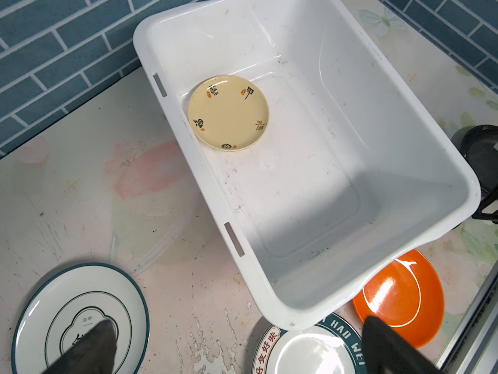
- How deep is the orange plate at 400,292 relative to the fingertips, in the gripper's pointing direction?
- Approximately 22.8 centimetres.
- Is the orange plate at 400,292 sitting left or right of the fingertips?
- Should be right.
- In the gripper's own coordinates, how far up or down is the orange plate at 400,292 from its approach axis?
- Move 24.3 centimetres down.
